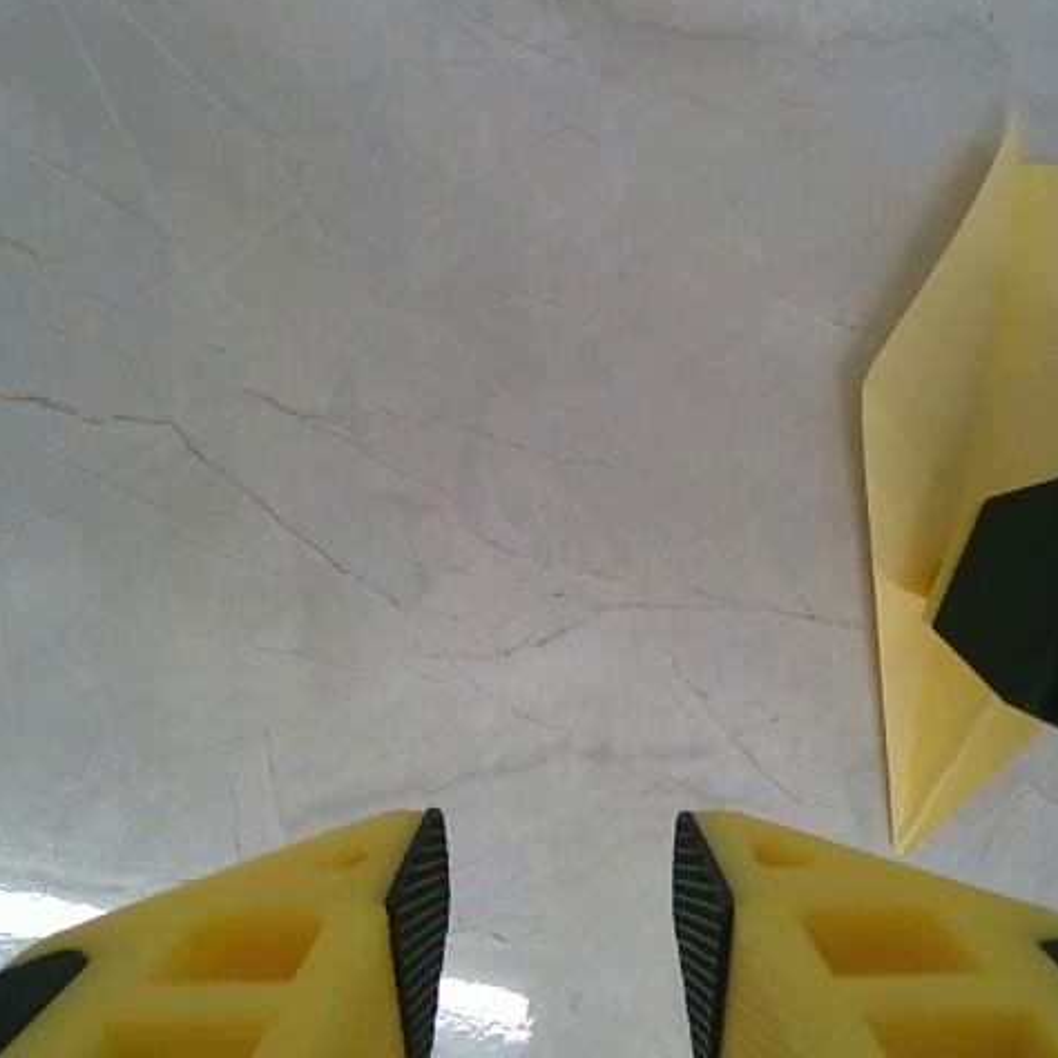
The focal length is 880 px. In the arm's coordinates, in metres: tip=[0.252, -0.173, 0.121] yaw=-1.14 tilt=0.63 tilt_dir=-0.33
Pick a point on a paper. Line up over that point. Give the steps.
Paper: pixel (1034, 347)
Spot straight below the gripper: (333, 687)
Gap right in the image ~ 0.206 m
Gap up in the image ~ 0.086 m
Image right, in the arm's axes = (cos(yaw), sin(yaw)) = (cos(-1.14), sin(-1.14)) = (0.418, -0.909)
Image up, in the arm's axes = (-sin(yaw), cos(yaw)) = (0.909, 0.418)
Move = gap right * image right + gap up * image up = 0.206 * (0.418, -0.909) + 0.086 * (0.909, 0.418) = (0.164, -0.151) m
Goal = tip + move = (0.252, -0.173) + (0.164, -0.151) = (0.416, -0.324) m
Length of the move = sqrt(0.164**2 + (-0.151)**2) = 0.223 m
Lined up already (within 0.02 m)? 0.223 >= 0.02, so no
